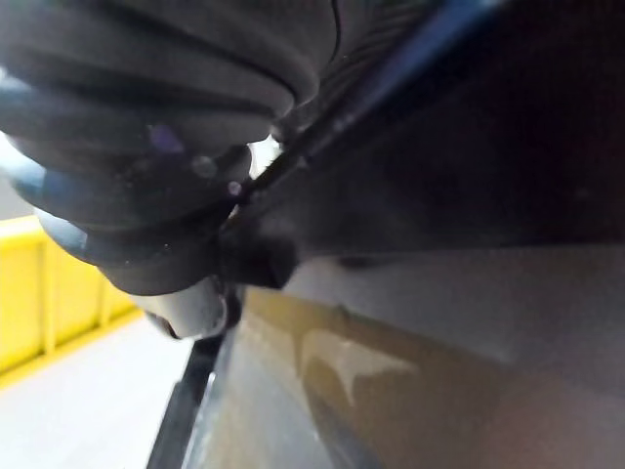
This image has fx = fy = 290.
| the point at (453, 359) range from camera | 0.04 m. |
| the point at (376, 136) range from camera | 0.05 m. |
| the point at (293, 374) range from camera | 0.07 m. |
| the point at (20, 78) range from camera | 0.03 m. |
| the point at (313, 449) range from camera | 0.06 m. |
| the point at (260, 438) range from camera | 0.08 m. |
